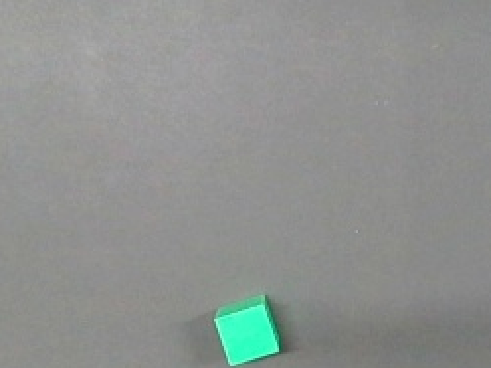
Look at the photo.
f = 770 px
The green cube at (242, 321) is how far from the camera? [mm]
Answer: That's 520 millimeters.
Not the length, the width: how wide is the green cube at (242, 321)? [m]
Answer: Roughly 0.037 meters.
